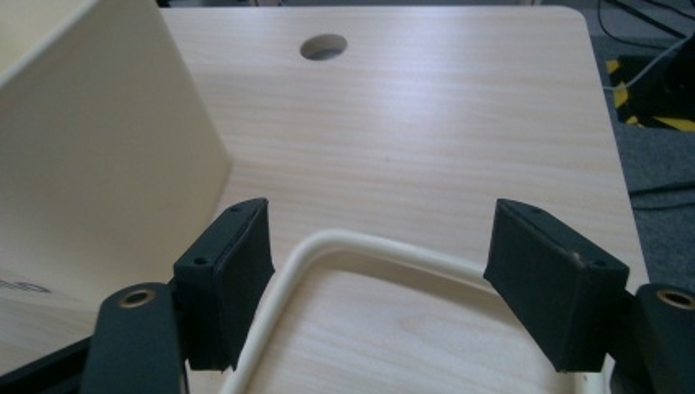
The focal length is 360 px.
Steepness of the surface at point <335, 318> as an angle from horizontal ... 0°
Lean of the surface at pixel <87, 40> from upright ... 6°
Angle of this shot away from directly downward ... 36°
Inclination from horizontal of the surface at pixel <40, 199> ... 88°
